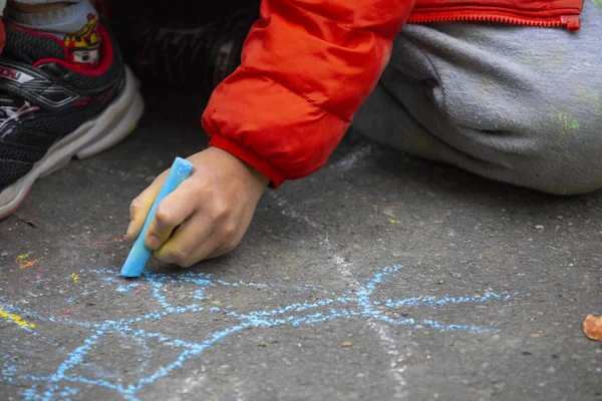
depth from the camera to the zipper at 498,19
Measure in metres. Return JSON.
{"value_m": 0.938}
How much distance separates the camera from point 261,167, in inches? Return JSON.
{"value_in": 33.8}
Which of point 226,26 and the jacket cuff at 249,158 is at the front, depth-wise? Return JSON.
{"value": "jacket cuff at 249,158"}
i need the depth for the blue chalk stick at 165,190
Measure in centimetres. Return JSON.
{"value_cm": 82.8}
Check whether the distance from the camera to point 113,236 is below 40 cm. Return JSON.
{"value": false}
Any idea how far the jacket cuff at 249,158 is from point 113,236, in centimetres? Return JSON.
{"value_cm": 14.8}
